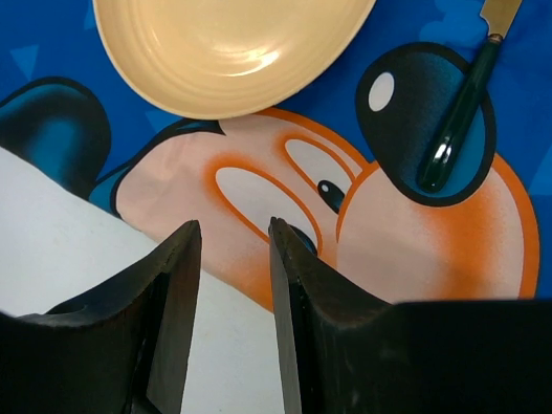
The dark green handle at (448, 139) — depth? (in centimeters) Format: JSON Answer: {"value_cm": 21.5}
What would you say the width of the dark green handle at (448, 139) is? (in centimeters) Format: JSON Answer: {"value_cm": 1.2}
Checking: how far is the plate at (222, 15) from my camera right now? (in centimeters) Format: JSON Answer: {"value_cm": 26.4}
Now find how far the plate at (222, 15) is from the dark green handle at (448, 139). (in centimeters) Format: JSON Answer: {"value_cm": 15.5}
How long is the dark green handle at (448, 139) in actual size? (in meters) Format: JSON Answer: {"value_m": 0.085}
